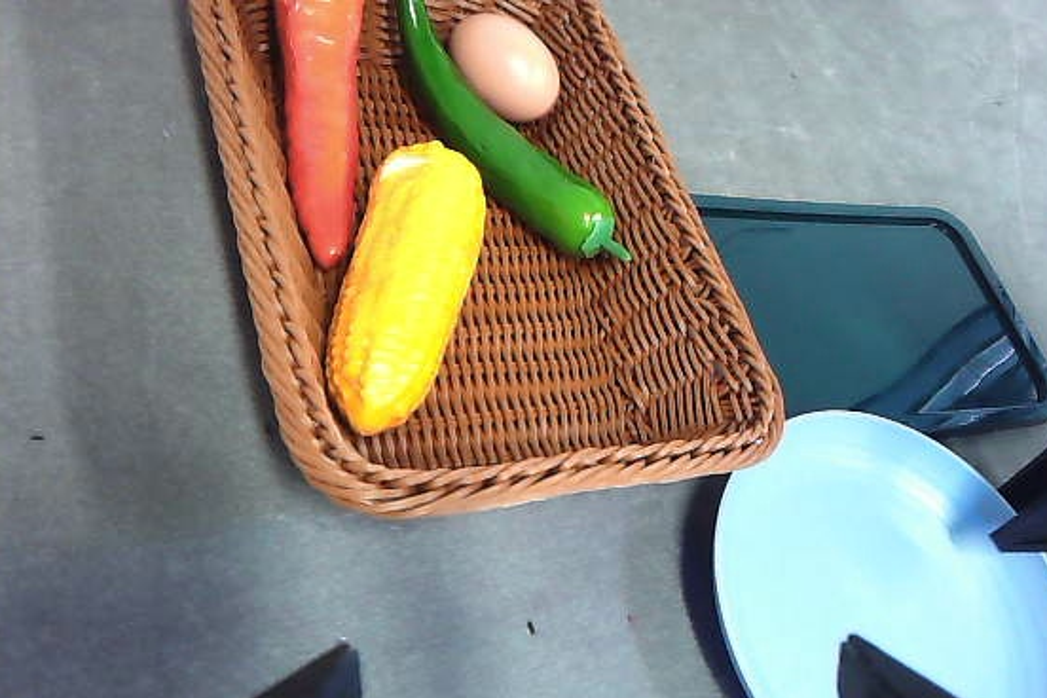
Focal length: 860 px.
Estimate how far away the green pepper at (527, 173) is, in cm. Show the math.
True span ≈ 14.0 cm
Edges: (402, 37), (600, 252)
Span in the image = √((600 - 402)² + (252 - 37)²) = 292 px
Depth = focal length · true span / span in the image = 860 · 14.0 / 292 = 41.2 cm
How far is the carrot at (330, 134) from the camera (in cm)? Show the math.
True span ≈ 2.8 cm
Edges: (285, 134), (357, 134)
Span in the image = 357 - 285 = 72 px
Depth = focal length · true span / span in the image = 860 · 2.8 / 72 = 33.4 cm
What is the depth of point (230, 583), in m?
0.299
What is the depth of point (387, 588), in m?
0.320
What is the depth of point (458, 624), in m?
0.323
